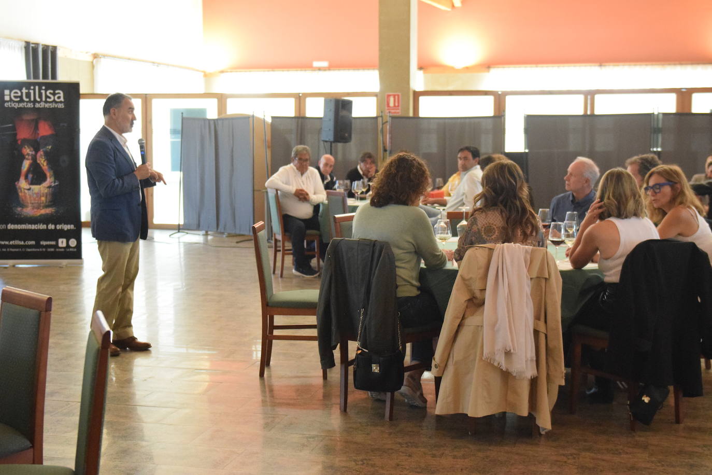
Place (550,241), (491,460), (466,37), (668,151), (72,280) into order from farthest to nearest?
(466,37) > (668,151) > (72,280) > (550,241) > (491,460)

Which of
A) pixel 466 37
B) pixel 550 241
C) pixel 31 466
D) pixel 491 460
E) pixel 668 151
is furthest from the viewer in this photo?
pixel 466 37

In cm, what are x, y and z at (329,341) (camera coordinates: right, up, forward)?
(-13, -52, 365)

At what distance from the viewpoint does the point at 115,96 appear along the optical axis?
4.47 m

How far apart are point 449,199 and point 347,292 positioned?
13.3 ft

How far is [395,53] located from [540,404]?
26.6ft

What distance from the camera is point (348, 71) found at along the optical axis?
49.7 feet

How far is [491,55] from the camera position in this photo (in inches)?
561

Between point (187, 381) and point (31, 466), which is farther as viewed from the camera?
point (187, 381)

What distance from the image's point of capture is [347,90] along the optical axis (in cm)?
1505

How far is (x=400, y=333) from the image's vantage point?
348 cm

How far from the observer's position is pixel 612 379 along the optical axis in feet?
12.0

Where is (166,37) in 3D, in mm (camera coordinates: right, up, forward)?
(-3644, 3842, 14055)

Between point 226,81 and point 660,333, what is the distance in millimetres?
13490

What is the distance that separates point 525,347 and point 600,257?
72 centimetres

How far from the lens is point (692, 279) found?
3260 mm

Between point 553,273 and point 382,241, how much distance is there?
0.77 metres

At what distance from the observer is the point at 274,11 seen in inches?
594

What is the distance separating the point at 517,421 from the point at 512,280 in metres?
0.84

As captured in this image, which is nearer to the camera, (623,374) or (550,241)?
(623,374)

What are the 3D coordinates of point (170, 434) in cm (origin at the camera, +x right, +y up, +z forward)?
(-85, -90, 337)

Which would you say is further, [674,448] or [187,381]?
[187,381]

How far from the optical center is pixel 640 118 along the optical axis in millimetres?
9188
